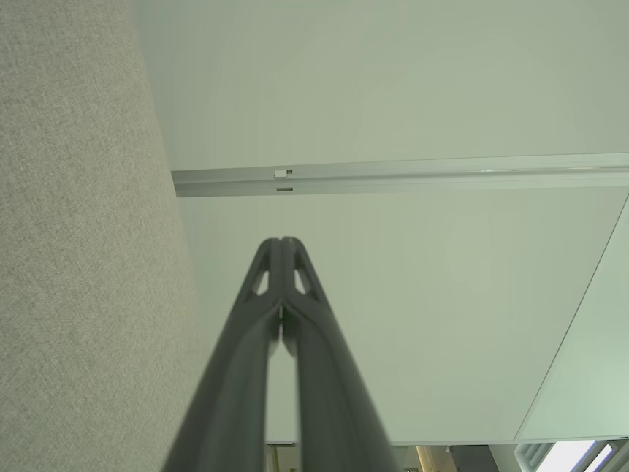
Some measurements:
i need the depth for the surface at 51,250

About 18.8 centimeters

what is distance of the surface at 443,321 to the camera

About 93.4 centimeters

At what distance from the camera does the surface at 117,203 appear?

About 26.4 centimeters

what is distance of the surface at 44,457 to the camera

About 18.0 centimeters

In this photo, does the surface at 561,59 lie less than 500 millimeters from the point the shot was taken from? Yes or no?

No

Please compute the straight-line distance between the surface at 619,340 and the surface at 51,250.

About 124.0 centimeters

